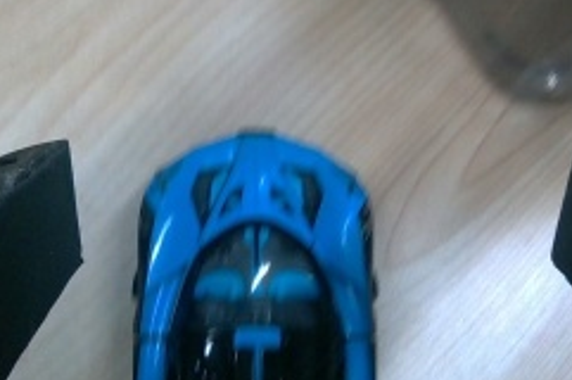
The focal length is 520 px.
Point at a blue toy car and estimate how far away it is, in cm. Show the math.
Position in the image: (255, 288)
Endpoints: (136, 281), (373, 281)
Apparent size = 373 - 136 = 237 px
Actual size: about 6.5 cm
Depth = focal length * actual size / apparent size = 520 * 6.5 / 237 = 14.3 cm
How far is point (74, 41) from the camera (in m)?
0.191
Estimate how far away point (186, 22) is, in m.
0.195
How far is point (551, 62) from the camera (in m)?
0.194
